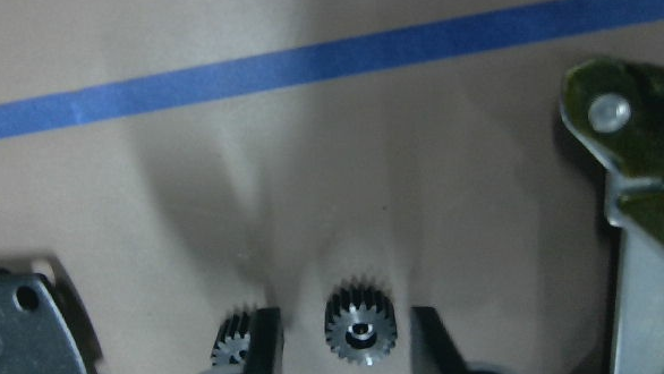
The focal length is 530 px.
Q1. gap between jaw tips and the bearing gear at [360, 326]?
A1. 6 mm

